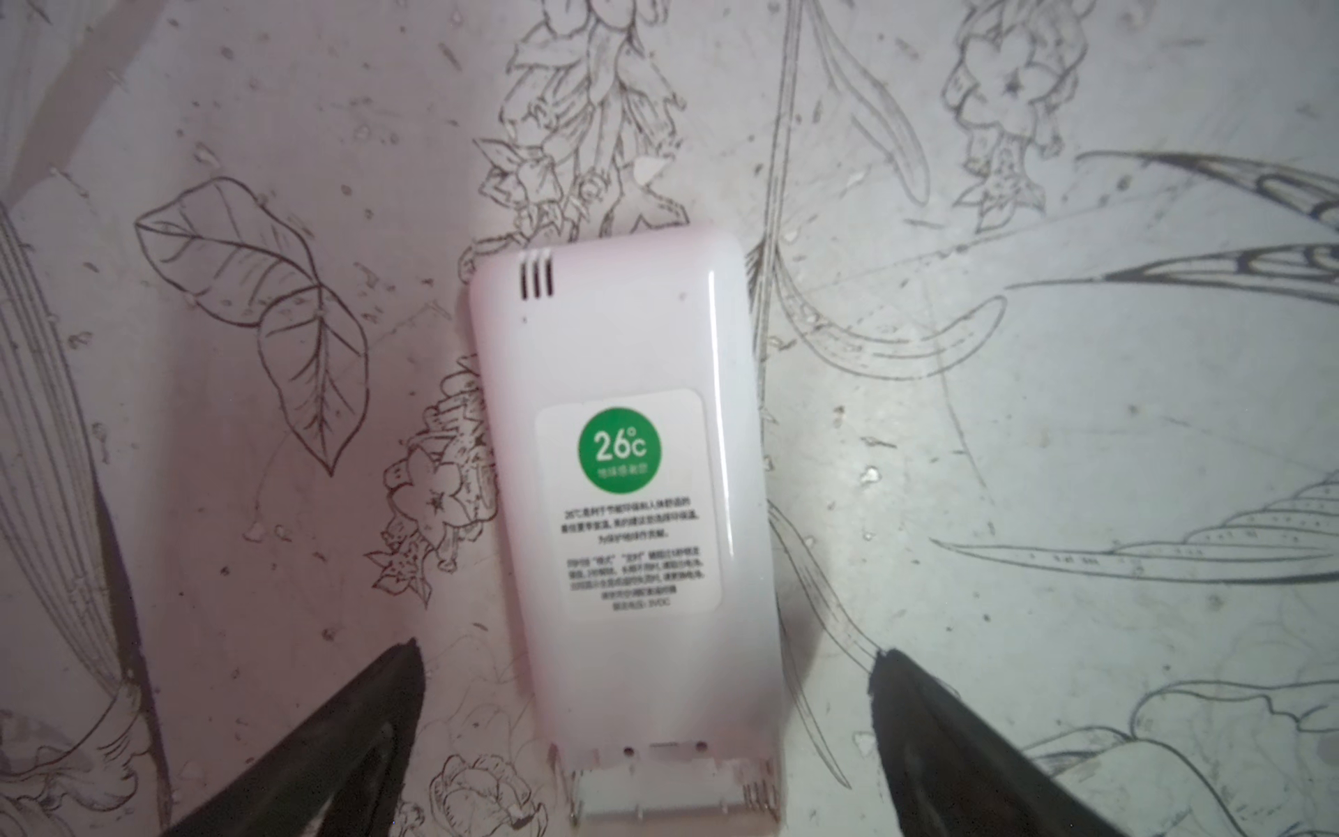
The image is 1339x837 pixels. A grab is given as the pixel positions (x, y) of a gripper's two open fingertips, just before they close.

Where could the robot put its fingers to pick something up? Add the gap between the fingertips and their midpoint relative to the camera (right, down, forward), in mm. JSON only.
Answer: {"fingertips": [[477, 521], [812, 481]], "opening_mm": 75, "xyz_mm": [0, 19, 105]}

